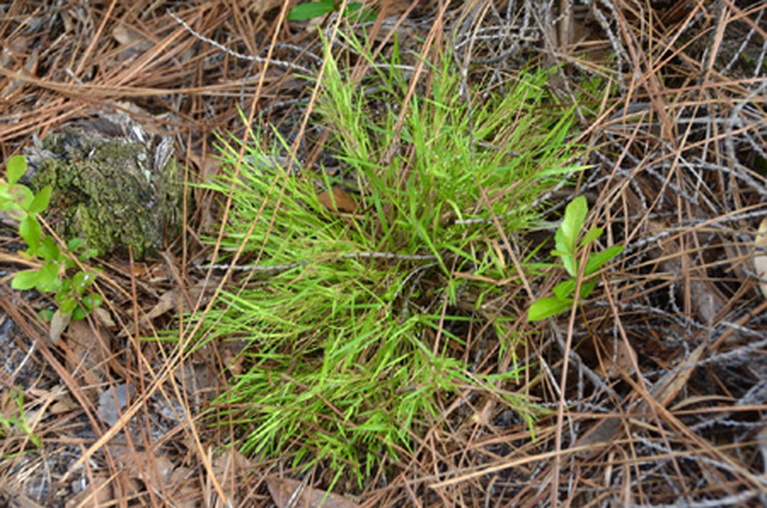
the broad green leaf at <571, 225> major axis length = 5 cm
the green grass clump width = 34 cm
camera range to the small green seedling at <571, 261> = 69 cm
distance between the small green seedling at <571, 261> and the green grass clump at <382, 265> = 19 cm
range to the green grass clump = 79 cm
